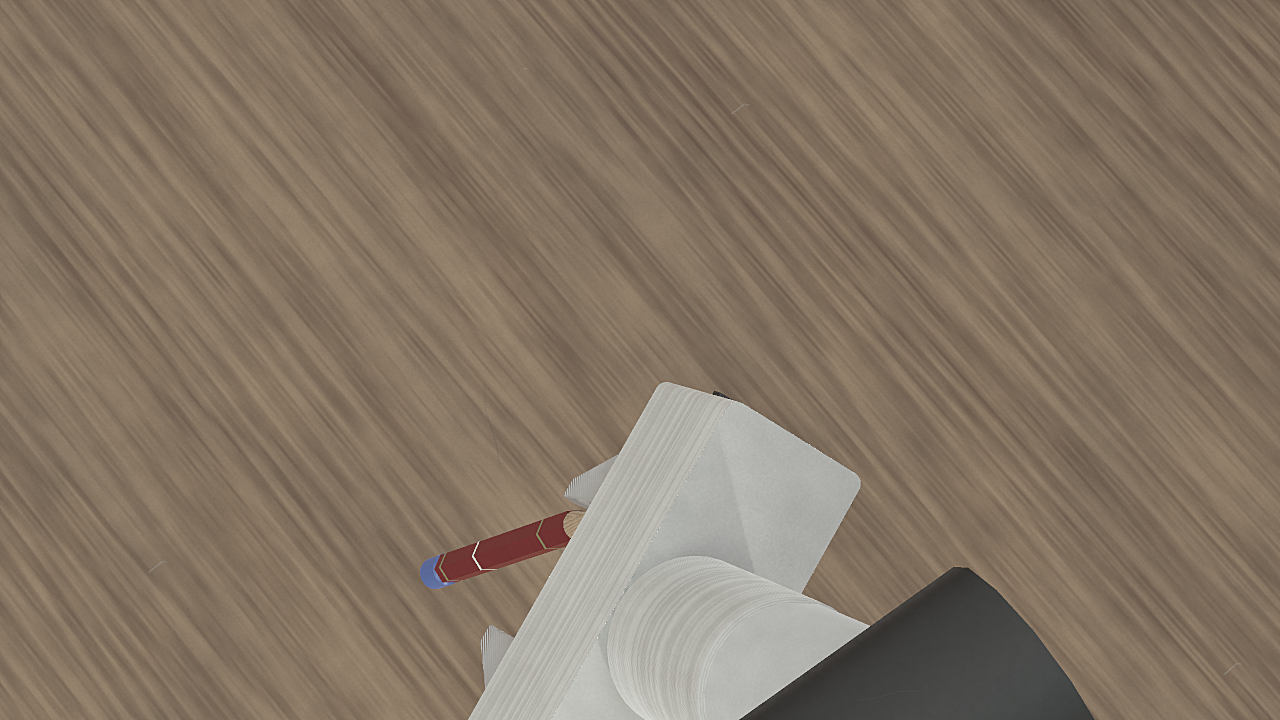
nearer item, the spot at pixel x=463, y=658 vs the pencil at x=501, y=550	pencil at x=501, y=550
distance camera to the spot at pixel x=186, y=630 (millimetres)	1215
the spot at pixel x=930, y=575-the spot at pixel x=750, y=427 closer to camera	spot at pixel x=750, y=427
